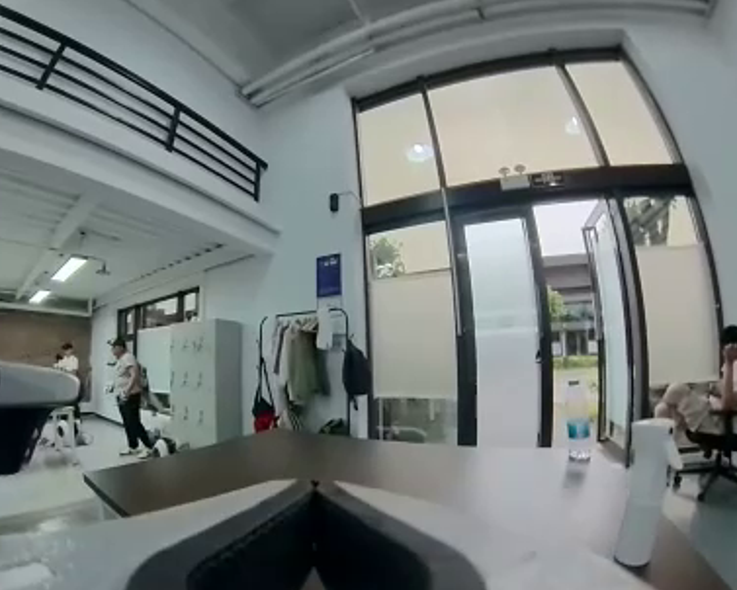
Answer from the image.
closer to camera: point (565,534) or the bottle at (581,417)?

point (565,534)

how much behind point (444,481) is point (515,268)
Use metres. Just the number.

2.08

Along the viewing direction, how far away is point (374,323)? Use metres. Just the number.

3.09

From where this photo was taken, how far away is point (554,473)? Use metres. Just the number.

0.62

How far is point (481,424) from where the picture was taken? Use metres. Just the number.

2.54

